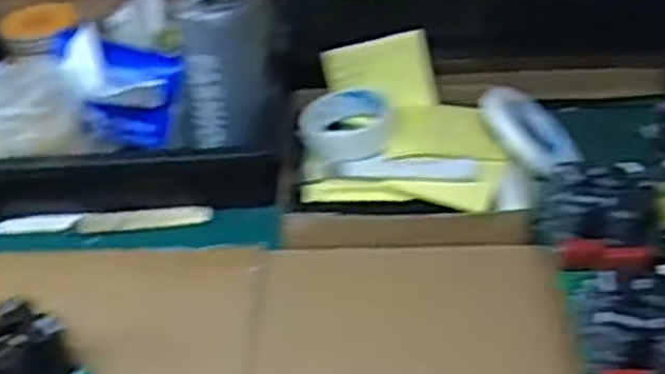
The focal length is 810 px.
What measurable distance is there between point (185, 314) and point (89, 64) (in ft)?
0.854

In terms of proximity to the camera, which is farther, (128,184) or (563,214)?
(128,184)

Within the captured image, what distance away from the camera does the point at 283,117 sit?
814mm

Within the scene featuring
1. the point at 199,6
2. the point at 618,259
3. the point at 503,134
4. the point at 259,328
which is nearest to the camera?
the point at 618,259

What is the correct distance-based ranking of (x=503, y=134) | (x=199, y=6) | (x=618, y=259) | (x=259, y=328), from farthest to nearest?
(x=503, y=134), (x=199, y=6), (x=259, y=328), (x=618, y=259)

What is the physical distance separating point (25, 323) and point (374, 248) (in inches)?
11.26

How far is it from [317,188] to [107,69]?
8.75 inches

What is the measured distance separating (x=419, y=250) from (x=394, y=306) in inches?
2.62

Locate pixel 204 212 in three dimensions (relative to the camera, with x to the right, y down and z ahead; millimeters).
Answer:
(-122, 24, 774)

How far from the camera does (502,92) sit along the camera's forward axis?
2.680 feet

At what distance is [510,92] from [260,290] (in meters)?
0.332

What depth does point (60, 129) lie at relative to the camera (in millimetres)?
728

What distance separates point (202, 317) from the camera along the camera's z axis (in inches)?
25.82

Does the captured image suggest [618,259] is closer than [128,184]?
Yes

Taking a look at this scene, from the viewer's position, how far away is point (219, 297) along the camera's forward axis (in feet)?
2.208

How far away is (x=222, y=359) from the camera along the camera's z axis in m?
0.617

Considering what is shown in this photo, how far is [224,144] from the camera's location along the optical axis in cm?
76.8

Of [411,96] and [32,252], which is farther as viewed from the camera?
[411,96]

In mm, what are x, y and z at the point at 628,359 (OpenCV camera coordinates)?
(184, 107, 513)

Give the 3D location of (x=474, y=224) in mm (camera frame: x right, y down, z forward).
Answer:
(119, 32, 692)

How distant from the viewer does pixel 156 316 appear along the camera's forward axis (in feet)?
2.150

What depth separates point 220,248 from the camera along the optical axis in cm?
73.1

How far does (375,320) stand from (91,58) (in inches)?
14.23
